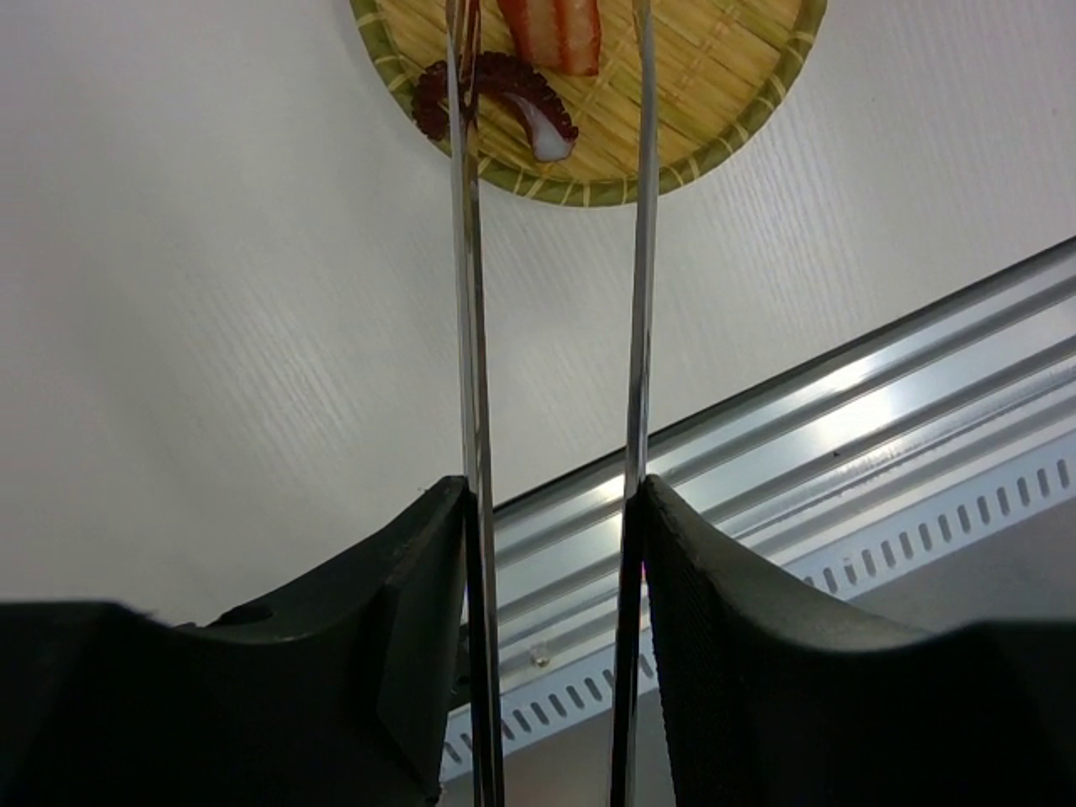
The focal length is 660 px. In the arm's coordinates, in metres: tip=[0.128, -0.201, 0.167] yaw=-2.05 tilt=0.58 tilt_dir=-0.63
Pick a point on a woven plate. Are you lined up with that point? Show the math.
Woven plate: pixel (730, 54)
Going straight down, the gripper lands at: (520, 347)
Gap right in the image ≈ 0.083 m
Gap up in the image ≈ 0.118 m
Image right, in the arm's axes = (cos(yaw), sin(yaw)) = (cos(-2.05), sin(-2.05)) = (-0.461, -0.887)
Image up, in the arm's axes = (-sin(yaw), cos(yaw)) = (0.887, -0.461)
Move = gap right × image right + gap up × image up = 0.083 × (-0.461, -0.887) + 0.118 × (0.887, -0.461) = (0.066, -0.128) m
New position = tip + move = (0.128, -0.201) + (0.066, -0.128) = (0.194, -0.329) m
Length of the move = √(0.066² + (-0.128)²) = 0.144 m
Lined up (within 0.02 m)? 0.144 ≥ 0.02, so no
